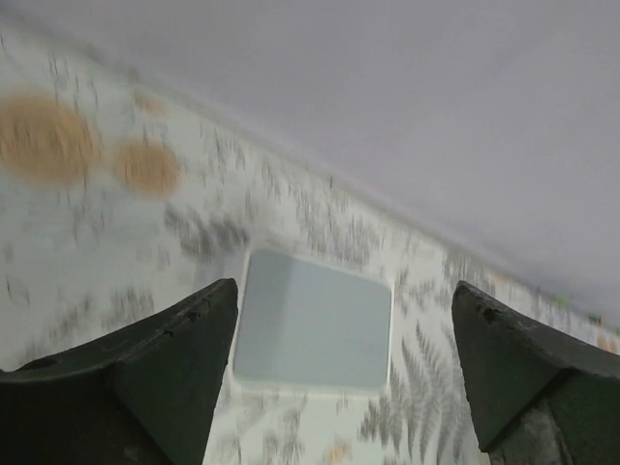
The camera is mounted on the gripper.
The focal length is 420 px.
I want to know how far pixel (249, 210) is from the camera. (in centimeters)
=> 23
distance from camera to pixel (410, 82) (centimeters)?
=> 18
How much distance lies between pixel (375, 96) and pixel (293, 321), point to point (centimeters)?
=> 12
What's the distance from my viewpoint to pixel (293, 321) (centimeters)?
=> 21
